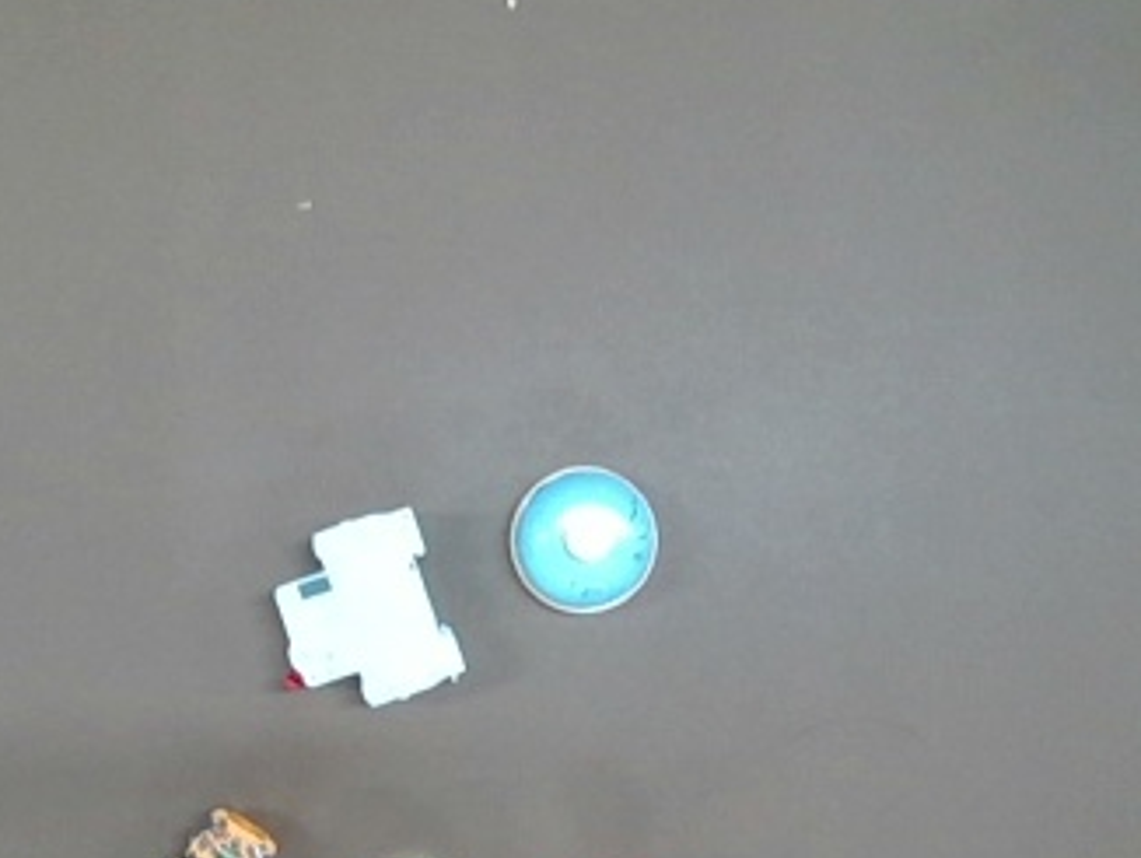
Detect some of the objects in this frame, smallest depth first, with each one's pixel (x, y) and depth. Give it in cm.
blue round lid: [582, 537], 56.6 cm
white toy: [369, 614], 57.0 cm

